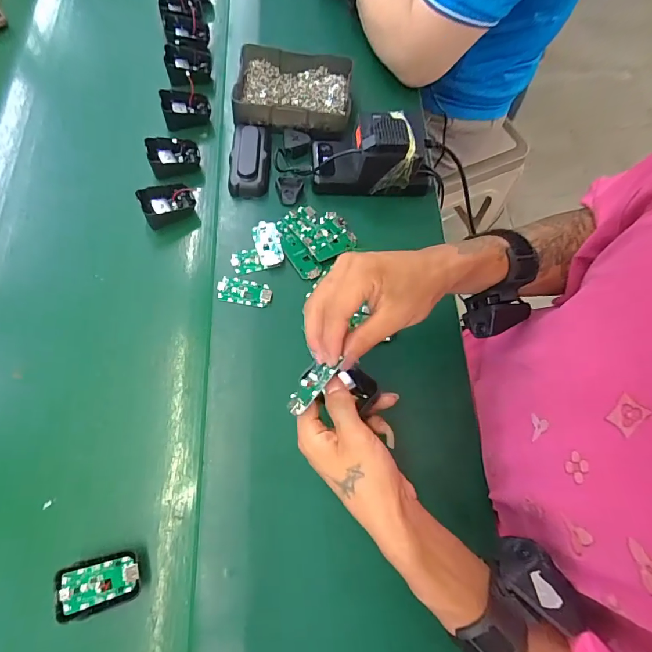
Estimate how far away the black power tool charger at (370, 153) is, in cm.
49.1
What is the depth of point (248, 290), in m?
0.463
